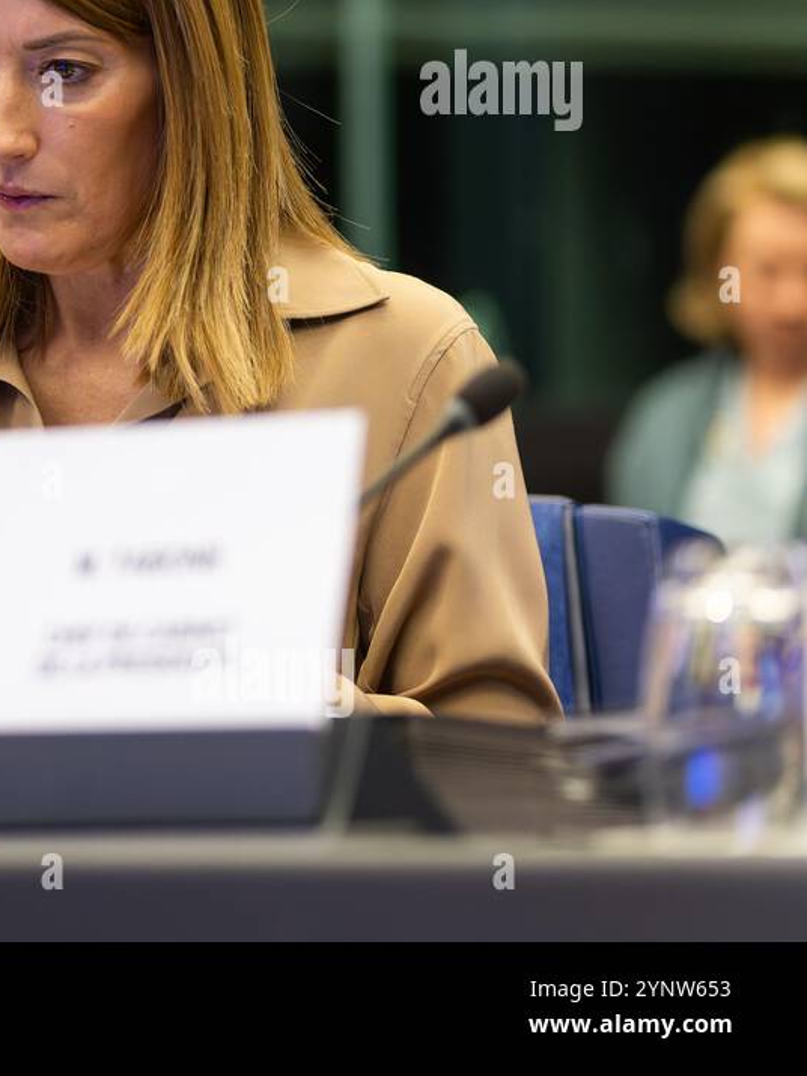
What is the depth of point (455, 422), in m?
3.072
